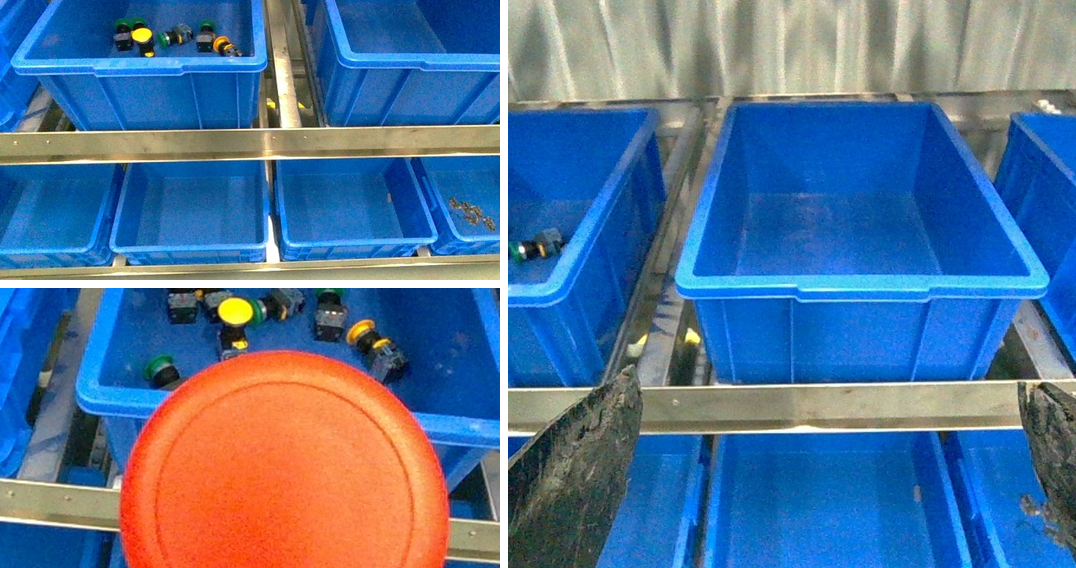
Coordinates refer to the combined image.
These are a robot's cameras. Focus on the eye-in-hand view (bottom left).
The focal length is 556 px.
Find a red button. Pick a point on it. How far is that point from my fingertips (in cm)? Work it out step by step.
Where the fingertips would meet: pixel (266, 525), depth: about 10.2 cm
Red button: pixel (282, 513), depth: about 6.3 cm
Forward = object depth - fingertip depth = 6.3 - 10.2 = -3.9 cm
Right of the fingertips: about -0.1 cm
Down from the fingertips: about -0.9 cm
Total distance = sqrt(forward^2 + right^2 + down^2) = sqrt((-3.9)^2 + (-0.1)^2 + (-0.9)^2) = 4.0 cm
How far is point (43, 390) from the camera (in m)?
0.588
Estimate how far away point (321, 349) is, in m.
0.671
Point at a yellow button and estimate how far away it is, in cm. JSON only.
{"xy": [235, 312], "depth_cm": 64.3}
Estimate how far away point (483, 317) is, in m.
0.482
